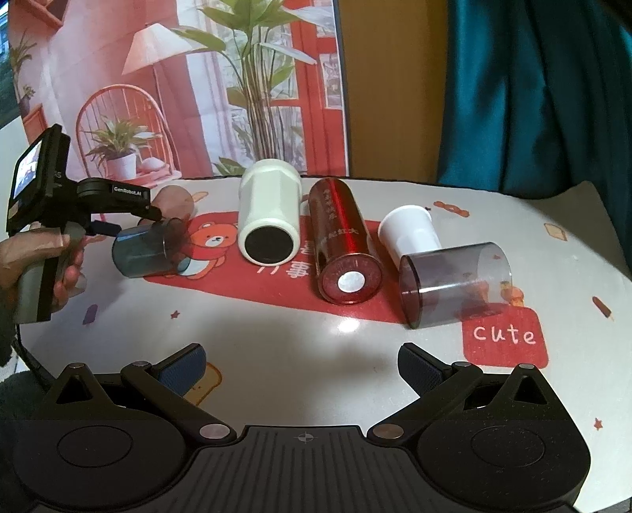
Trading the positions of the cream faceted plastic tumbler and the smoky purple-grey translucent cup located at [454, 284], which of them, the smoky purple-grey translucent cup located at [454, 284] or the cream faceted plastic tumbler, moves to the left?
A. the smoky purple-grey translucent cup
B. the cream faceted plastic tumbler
A
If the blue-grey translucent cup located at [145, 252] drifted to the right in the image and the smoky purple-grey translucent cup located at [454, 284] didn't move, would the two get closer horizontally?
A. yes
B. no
A
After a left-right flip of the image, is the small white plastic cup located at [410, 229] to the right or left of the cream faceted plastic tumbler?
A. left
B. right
A
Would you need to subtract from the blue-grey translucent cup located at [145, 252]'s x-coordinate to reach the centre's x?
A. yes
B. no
B
